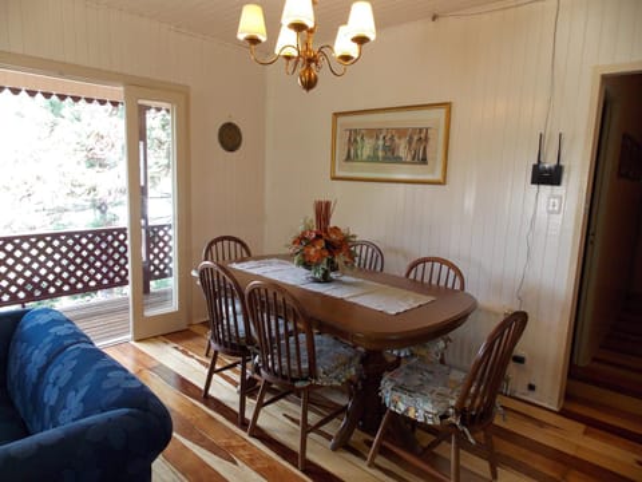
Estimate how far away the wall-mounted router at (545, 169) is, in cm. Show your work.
Edges: (540, 132), (540, 186)
Real size ~ 33.1 cm
Size in the image = 186 - 132 = 54 px
Focal length ~ 420 px
Distance from the camera = focal length * real size / size in the image = 420 * 33.1 / 54 = 257.4 cm
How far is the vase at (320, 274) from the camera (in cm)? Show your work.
Edges: (310, 274), (331, 274)
Real size ~ 13.2 cm
Size in the image = 331 - 310 = 21 px
Distance from the camera = focal length * real size / size in the image = 420 * 13.2 / 21 = 264.0 cm
